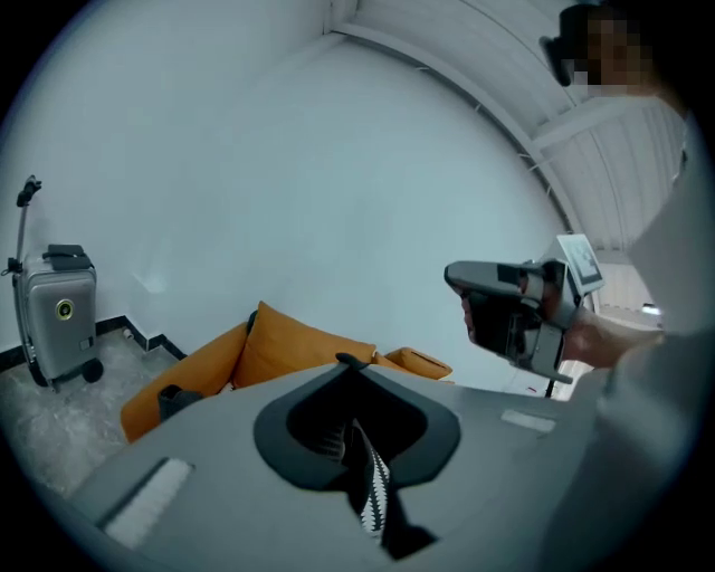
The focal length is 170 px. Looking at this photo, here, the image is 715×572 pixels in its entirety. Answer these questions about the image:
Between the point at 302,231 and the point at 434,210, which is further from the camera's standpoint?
the point at 434,210

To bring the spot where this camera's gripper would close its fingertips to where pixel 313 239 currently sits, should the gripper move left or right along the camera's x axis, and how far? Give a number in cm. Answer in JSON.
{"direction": "left", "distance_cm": 23.1}

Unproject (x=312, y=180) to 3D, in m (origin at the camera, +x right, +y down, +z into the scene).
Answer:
(-0.240, -0.544, 0.797)

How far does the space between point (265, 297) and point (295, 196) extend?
1.799 feet

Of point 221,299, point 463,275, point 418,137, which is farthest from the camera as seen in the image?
point 418,137

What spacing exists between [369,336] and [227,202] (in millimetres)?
1066

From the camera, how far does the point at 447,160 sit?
90.6 cm

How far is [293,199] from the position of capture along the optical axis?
2.589 ft

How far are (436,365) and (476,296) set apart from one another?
2.811 feet

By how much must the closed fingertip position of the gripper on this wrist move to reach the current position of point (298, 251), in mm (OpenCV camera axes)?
(-303, -210, 704)

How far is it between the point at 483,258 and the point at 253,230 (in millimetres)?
1418

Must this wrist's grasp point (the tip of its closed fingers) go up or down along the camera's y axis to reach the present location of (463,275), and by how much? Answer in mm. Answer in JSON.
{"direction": "up", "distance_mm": 61}

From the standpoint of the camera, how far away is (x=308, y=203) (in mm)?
804

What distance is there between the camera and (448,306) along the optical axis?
3.175ft

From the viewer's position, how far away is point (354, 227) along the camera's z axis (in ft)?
2.79

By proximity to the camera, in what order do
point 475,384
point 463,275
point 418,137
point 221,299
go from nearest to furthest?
point 463,275
point 221,299
point 418,137
point 475,384

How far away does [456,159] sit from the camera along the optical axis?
916 mm

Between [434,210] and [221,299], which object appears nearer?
[221,299]

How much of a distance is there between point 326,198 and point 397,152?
0.53m

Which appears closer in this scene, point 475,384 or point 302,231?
point 302,231

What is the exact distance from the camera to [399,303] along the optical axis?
0.91 m

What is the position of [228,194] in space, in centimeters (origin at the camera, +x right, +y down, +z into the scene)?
(-69.7, -47.7, 71.9)

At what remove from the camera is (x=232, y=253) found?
755mm

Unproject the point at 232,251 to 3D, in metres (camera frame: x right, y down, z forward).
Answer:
(-0.648, -0.162, 0.754)

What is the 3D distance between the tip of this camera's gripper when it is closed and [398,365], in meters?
0.78

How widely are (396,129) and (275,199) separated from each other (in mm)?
872

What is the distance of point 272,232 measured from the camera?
78.4 cm
